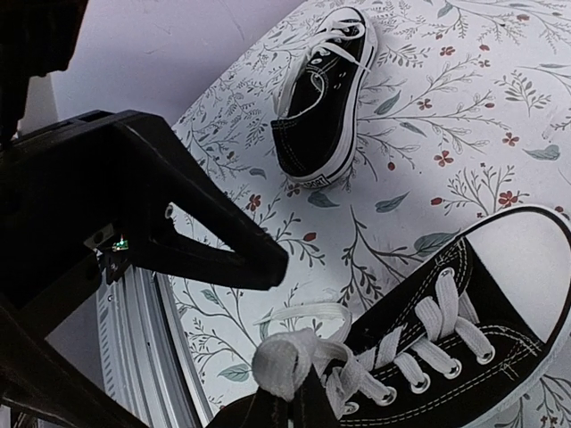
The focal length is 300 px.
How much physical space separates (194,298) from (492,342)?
0.254m

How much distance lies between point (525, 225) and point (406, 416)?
4.15 inches

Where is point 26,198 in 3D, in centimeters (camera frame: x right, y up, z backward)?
(-8.1, 0.4, -7.0)

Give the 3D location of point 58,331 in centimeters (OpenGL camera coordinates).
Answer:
(-47.0, -24.5, -47.0)

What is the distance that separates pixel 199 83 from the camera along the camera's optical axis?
598 millimetres

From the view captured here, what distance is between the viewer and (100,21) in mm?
427

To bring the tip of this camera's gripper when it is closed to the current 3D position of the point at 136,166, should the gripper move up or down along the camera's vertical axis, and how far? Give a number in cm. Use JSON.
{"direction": "up", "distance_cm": 6.9}

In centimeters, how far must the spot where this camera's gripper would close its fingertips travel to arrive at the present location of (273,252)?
4.0

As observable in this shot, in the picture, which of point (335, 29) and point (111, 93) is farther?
point (111, 93)

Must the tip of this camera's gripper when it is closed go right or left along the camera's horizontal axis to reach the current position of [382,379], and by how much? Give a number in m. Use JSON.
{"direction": "right", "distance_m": 0.040}

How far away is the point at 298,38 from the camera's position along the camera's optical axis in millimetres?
431

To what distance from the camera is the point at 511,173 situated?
164 mm

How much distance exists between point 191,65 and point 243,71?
0.167 m

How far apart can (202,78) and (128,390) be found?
1.926ft

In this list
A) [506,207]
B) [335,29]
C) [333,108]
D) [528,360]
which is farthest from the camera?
[335,29]

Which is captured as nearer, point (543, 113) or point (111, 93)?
point (543, 113)

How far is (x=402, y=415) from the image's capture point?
107 mm

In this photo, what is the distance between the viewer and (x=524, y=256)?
0.110 meters

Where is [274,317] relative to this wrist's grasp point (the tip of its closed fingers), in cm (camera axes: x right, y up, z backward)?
(-1.1, -2.8, -12.7)

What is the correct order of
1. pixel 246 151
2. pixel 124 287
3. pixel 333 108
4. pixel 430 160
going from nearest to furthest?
pixel 430 160, pixel 333 108, pixel 246 151, pixel 124 287

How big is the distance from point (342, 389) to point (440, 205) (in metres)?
0.136

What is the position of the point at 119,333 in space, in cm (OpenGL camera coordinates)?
(-21.3, -15.4, -32.7)

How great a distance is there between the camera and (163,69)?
546 millimetres

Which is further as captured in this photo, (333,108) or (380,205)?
(333,108)

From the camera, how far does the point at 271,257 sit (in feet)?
0.313

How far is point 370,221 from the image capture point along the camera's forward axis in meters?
0.213

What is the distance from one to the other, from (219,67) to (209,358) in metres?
0.574
